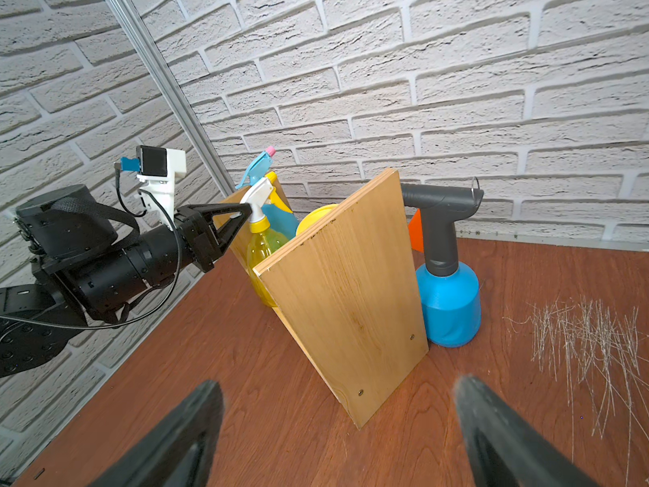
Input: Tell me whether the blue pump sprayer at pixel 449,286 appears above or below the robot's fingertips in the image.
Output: Above.
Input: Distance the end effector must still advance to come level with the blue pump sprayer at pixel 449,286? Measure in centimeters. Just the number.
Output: 23.9
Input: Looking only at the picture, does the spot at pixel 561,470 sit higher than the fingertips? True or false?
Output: False.
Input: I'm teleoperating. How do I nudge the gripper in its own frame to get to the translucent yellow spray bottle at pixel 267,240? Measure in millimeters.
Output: left 120 / down 107 / forward 322
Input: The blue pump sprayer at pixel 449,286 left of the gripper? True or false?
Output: False.
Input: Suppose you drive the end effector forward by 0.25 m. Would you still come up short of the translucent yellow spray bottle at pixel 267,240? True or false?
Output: True.
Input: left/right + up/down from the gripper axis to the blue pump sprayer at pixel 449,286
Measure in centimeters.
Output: right 14.1 / down 12.8
